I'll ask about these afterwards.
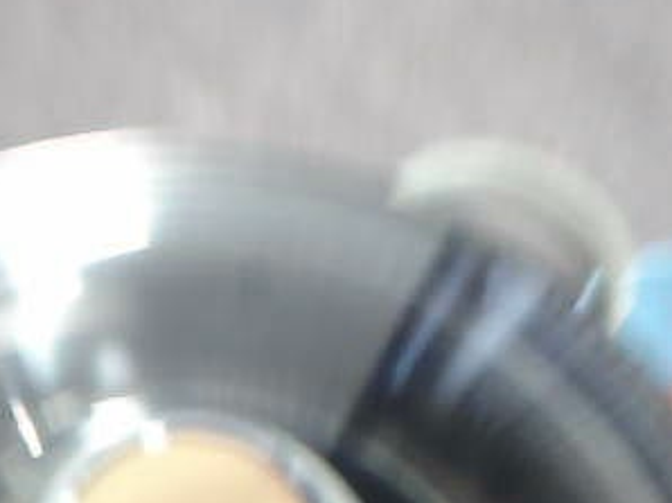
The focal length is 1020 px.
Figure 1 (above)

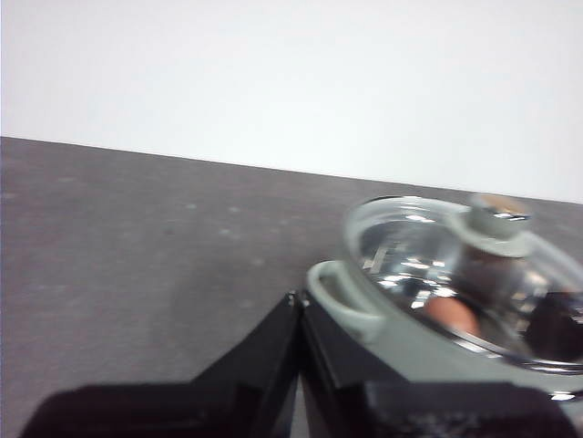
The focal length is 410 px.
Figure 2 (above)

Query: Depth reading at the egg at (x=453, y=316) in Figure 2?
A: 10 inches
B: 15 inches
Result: B
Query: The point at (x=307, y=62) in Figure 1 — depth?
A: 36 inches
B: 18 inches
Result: B
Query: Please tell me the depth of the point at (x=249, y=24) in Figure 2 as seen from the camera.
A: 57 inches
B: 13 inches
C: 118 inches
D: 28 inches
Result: D
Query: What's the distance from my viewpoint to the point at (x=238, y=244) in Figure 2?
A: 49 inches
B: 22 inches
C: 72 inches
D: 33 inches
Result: B
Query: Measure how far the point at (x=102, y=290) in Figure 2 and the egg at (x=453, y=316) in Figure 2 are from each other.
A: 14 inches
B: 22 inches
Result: A
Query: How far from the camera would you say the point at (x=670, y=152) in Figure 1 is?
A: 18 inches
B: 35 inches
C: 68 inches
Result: A
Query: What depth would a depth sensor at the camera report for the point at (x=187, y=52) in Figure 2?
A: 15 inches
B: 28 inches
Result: B
